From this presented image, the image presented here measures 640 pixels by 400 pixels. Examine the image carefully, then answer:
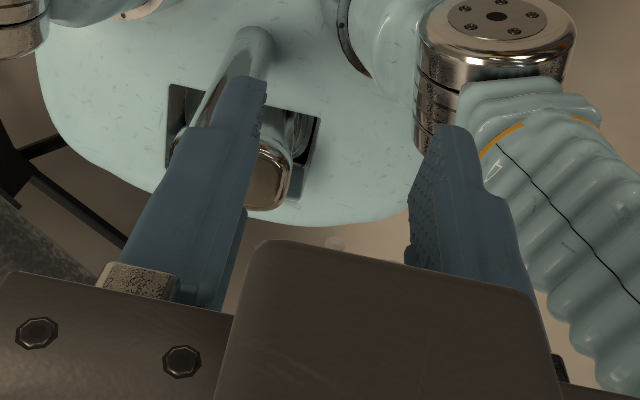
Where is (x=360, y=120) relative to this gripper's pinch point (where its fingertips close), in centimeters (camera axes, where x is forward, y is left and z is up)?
(49.7, -4.2, 7.9)

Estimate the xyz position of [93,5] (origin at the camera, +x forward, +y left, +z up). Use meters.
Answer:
(0.473, 0.197, 0.169)

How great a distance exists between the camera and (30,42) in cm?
42.4

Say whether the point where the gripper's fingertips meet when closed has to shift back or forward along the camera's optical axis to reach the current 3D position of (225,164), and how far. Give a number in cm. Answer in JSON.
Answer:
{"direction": "back", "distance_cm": 4.2}

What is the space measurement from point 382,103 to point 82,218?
99.1 cm

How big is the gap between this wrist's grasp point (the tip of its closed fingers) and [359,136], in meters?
0.516

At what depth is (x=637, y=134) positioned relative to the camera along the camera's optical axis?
1.202 metres

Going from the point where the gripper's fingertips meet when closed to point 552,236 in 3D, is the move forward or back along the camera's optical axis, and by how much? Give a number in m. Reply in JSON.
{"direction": "forward", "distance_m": 0.127}

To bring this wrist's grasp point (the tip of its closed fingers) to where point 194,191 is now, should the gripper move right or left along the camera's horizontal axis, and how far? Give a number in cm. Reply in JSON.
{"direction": "left", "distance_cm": 3.1}

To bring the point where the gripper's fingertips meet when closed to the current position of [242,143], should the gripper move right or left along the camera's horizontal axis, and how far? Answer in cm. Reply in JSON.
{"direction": "left", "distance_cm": 2.4}

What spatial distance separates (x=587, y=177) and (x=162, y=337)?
26.2 centimetres

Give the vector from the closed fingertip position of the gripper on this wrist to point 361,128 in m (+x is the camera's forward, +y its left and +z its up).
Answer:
(0.503, -0.044, 0.070)

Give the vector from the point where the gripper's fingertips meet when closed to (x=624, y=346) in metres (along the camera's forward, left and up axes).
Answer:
(0.071, -0.121, -0.078)

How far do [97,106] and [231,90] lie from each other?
59.2cm

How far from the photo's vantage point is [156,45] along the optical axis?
0.612m

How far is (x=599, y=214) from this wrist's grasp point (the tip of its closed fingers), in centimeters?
16.9

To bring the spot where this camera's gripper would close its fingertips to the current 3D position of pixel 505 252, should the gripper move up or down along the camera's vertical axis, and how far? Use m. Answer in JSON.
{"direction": "down", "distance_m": 0.028}

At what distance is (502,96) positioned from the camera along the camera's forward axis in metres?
0.356

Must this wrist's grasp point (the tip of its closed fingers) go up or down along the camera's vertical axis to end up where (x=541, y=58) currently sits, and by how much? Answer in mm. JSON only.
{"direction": "up", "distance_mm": 77}

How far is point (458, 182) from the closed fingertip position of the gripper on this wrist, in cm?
4.1
